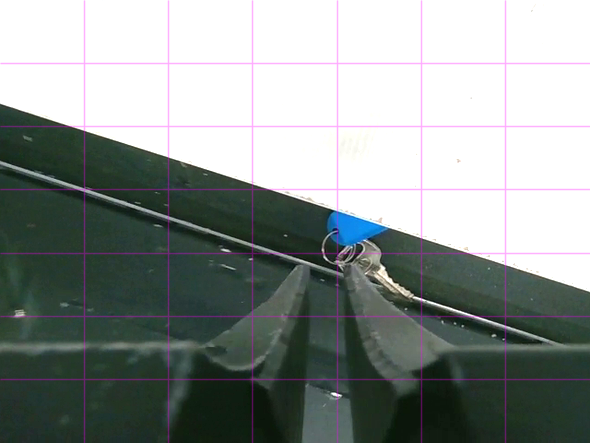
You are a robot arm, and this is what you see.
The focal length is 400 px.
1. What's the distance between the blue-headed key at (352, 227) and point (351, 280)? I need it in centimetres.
8.4 cm
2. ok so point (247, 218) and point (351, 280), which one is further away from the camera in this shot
Point (247, 218)
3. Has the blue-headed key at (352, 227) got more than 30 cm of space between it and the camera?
No
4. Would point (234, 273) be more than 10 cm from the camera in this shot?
Yes
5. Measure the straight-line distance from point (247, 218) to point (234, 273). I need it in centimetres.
3.3 cm
